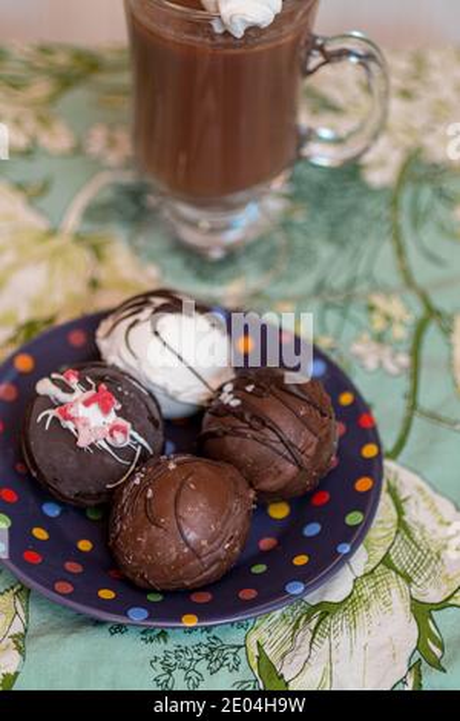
Seen from the camera, the glass mug foot at (224,221) lies at a depth of 702 mm.
The distance separating the white chocolate cocoa bomb at (169,350) and the chocolate sphere at (180,523) is roughly 85 mm.
The physical width of the chocolate sphere at (180,523) comes out to 56 mm.
A grasp on the white chocolate cocoa bomb at (169,350) requires a jaw opening of about 52 mm.
The chocolate sphere at (180,523) sits 548 mm from the camera.
